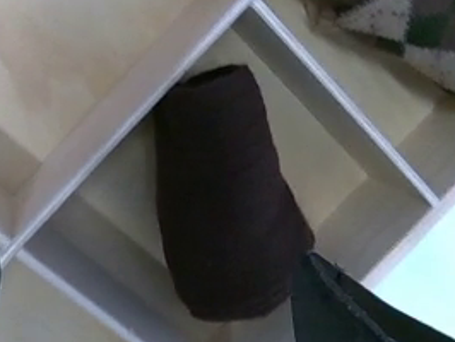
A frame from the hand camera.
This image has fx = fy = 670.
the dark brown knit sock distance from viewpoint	226 mm
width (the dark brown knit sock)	45 mm
